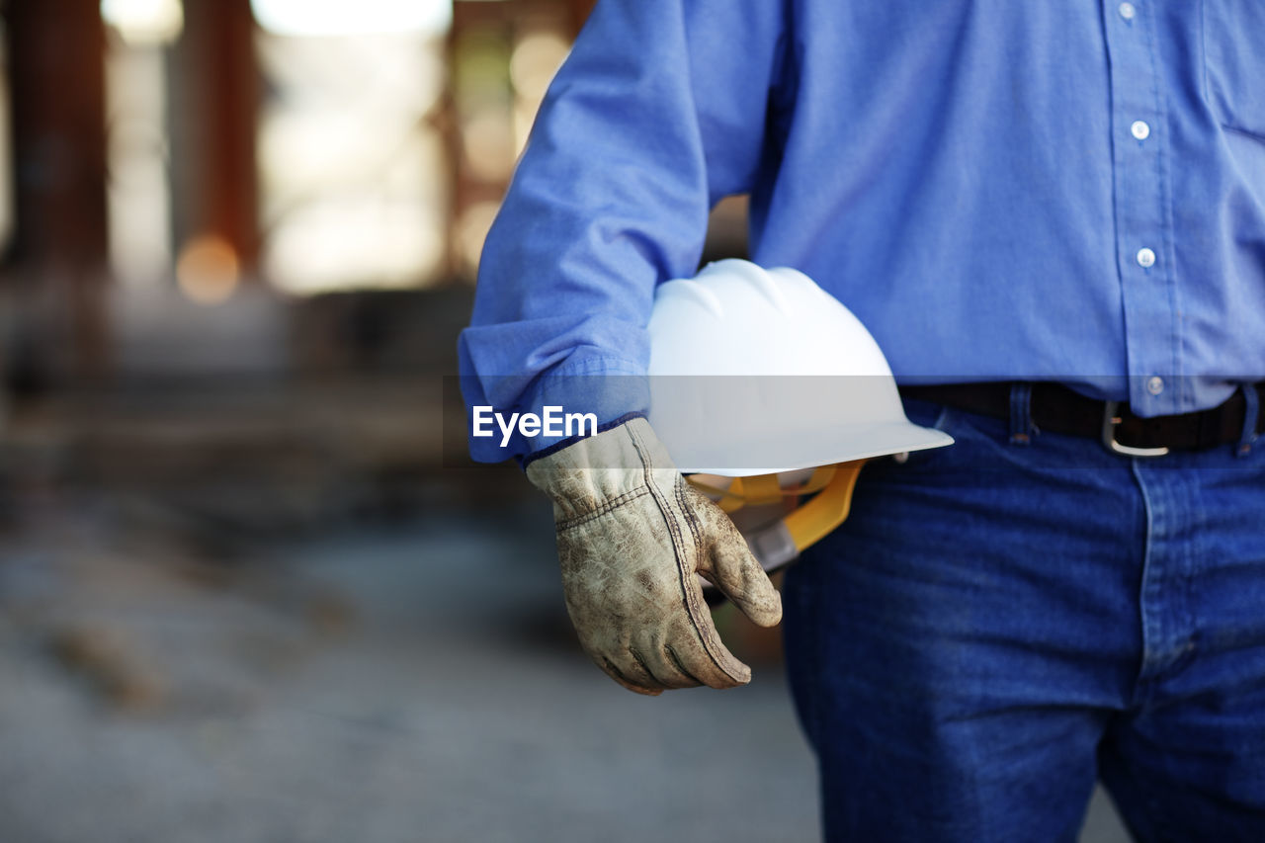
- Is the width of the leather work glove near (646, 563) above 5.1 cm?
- Yes
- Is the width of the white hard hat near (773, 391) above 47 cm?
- No
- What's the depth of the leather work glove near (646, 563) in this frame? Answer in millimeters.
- 1166 mm
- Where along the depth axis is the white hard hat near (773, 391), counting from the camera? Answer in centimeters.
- 129.4 cm
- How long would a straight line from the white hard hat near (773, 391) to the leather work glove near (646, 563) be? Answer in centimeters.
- 20.0 cm
